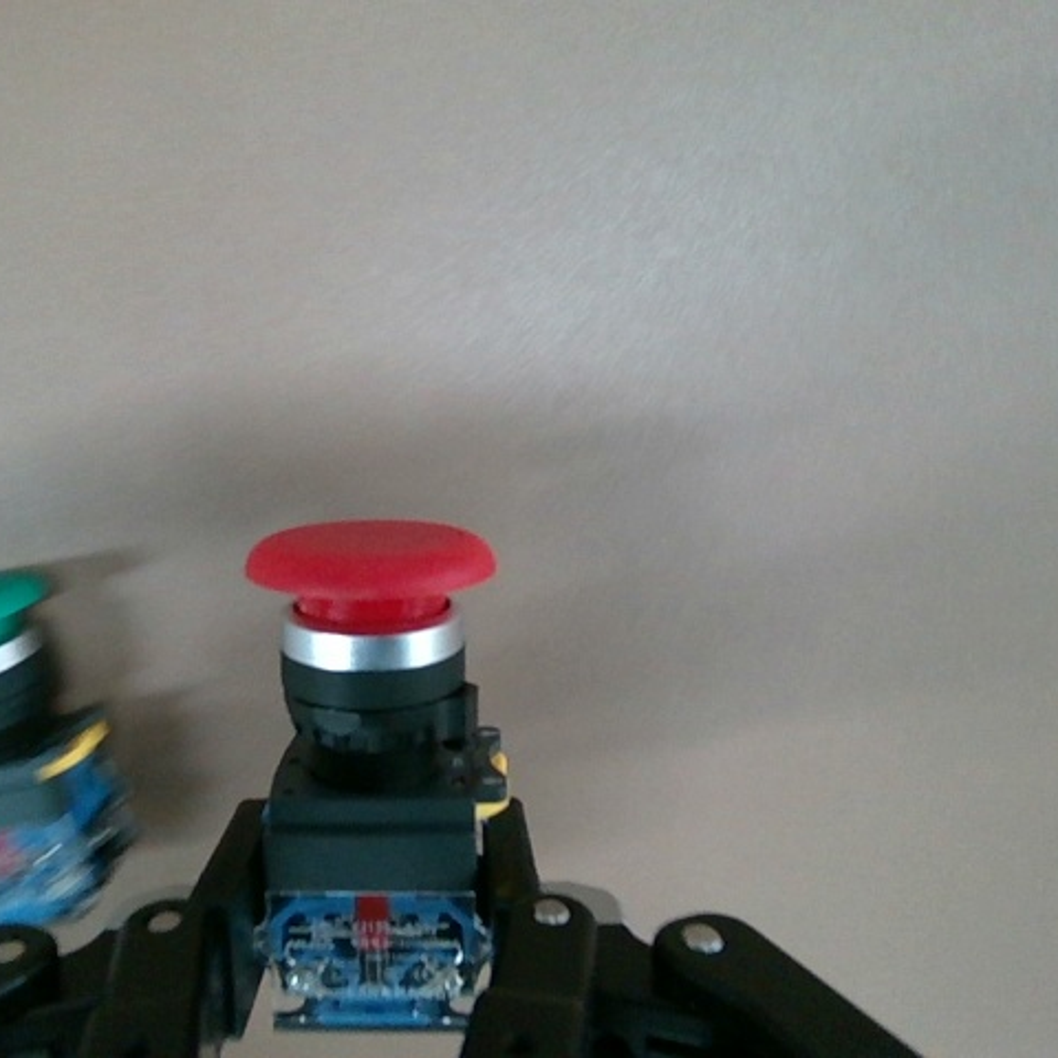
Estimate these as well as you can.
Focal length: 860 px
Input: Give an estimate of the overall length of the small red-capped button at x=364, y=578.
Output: About 0.037 m.
